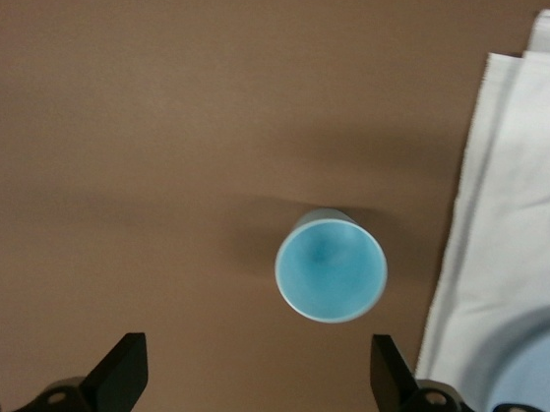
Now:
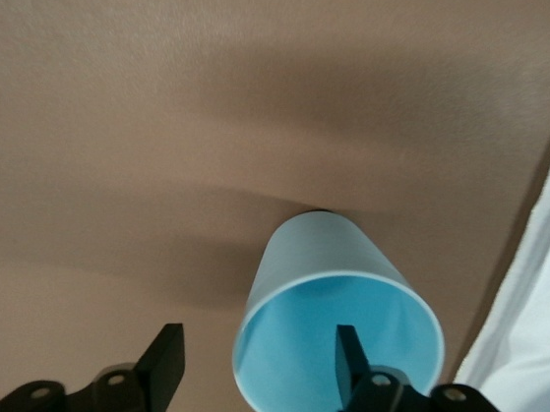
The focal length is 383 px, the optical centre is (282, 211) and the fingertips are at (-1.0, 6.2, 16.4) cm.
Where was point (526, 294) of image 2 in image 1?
[463, 259]
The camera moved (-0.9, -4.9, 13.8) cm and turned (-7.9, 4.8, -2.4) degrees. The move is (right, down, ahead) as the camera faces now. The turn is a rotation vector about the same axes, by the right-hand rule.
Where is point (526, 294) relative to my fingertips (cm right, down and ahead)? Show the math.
In image 1: (463, 259)
Lens distortion: small
With the camera's turn undone = (463, 259) rotated by (7.9, -4.8, 2.4) degrees = (423, 212)
Shift in x = 423 - 526 = -103 px
Pixels from centre = 423 - 282 = 141 px
Depth = (focal length * move right - pixels from centre * move ahead) / shift = (383 * (-0.9) - 141 * 13.8) / (-103) = (-344.7 - 1945.8) / (-103) = -2290.5 / (-103) = 22.2 cm
Right of the camera ~ 14.3 cm
Down from the camera ~ 4.9 cm
From the fingertips = (right, down, depth) - fingertips = (14.3, 4.9, 22.2) - (-1.0, 6.2, 16.4) = (15.3, -1.3, 5.8) cm
If I closed now, would that point be between the fingertips? no
